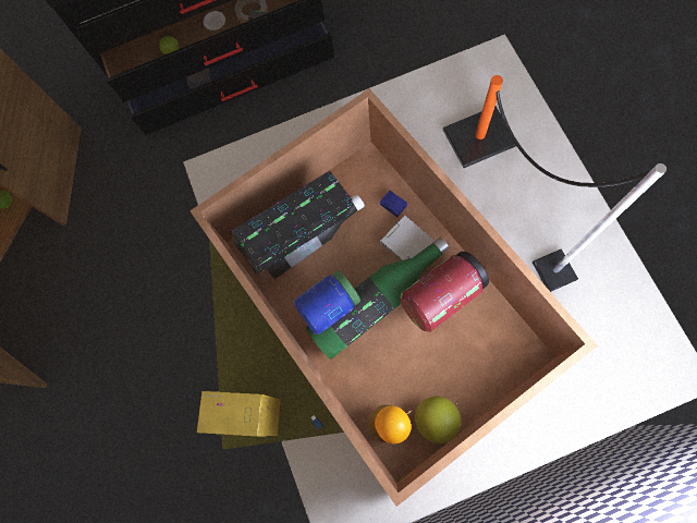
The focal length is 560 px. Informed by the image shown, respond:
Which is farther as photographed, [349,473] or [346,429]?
[349,473]

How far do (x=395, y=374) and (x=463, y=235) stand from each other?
0.291 metres

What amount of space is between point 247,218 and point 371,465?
54.0cm

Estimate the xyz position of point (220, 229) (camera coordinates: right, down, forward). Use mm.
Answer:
(-250, -63, 1096)

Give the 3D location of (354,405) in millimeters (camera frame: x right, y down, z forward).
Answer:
(11, 269, 1045)

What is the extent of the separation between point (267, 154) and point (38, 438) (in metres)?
1.233

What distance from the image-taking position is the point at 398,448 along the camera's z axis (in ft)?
3.339

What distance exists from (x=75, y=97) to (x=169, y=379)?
3.728 feet

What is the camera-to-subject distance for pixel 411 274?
1.023m

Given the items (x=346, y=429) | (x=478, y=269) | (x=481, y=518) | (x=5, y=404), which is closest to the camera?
(x=346, y=429)

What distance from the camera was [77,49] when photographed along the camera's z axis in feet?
7.096

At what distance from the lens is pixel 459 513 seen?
50.39 inches

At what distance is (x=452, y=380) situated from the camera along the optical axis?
104.5 cm

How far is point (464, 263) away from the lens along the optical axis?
981mm

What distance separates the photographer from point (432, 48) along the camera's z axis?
2.052 m

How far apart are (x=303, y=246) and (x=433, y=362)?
13.08 inches

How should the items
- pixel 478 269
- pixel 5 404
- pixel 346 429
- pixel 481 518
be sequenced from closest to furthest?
pixel 346 429 < pixel 478 269 < pixel 481 518 < pixel 5 404

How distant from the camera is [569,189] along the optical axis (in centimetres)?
114.1

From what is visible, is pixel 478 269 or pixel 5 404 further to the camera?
pixel 5 404

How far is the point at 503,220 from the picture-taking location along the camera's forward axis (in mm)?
1132

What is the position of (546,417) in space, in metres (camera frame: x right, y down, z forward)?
(0.359, 0.284, 1.018)

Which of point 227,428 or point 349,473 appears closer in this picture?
point 227,428

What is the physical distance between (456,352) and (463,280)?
0.166 meters
